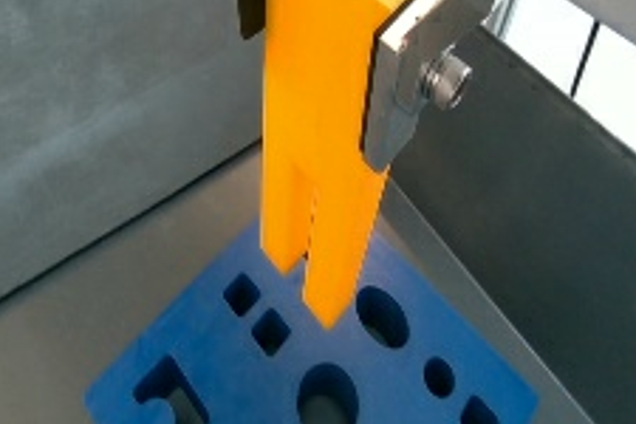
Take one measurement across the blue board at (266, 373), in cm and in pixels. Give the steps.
Actual span ≈ 29.6 cm
Endpoints: (103, 373), (515, 373)
Apparent span = 515 - 103 = 412 px
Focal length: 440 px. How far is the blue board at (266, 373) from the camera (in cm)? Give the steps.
Distance = focal length · actual span / apparent span = 440 · 29.6 / 412 = 31.6 cm
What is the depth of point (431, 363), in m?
0.33
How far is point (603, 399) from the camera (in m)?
0.34
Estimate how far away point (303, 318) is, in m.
0.34
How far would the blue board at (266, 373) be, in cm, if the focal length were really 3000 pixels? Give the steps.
Distance = focal length · actual span / apparent span = 3000 · 29.6 / 412 = 215.5 cm
